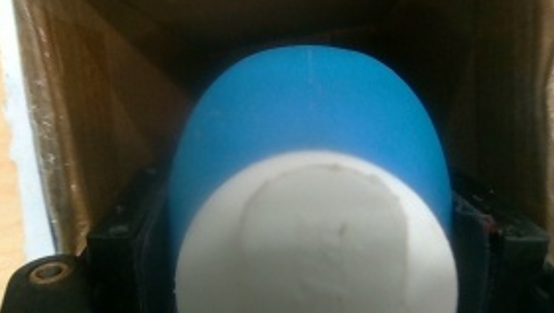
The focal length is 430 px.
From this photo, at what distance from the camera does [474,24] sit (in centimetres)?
10.2

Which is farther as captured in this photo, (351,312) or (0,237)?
(0,237)

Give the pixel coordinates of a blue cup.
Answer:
(310, 140)

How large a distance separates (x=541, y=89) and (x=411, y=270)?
4.2cm

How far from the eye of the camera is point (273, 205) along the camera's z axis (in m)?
0.062

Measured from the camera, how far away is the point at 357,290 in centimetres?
6.2

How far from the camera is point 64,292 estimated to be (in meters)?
0.060

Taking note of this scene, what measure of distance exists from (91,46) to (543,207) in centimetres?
9.8

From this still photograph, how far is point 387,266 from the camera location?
0.062 m

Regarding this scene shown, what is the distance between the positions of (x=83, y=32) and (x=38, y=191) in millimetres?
208

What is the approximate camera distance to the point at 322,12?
0.178 metres

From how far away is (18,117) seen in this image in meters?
0.258

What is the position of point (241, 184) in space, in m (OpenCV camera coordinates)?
(-0.005, 0.004, 0.063)

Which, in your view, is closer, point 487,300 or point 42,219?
point 487,300

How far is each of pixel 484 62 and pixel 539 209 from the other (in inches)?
1.67

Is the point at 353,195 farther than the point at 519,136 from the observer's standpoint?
No

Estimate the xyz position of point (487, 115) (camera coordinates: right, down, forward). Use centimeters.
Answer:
(4.7, -0.9, 9.8)

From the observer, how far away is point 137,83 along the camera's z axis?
0.127 metres
